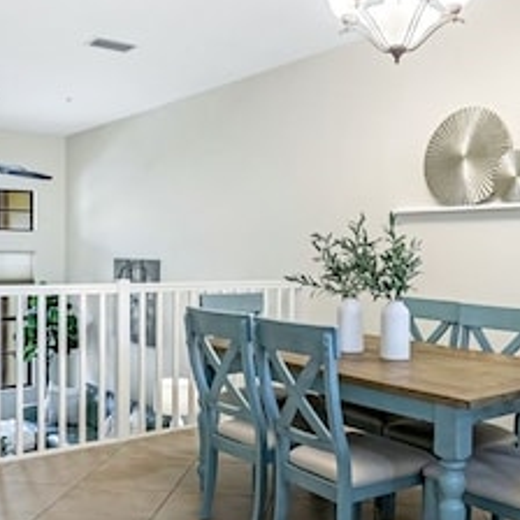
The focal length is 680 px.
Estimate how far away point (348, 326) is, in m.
3.092
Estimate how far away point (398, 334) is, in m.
2.912
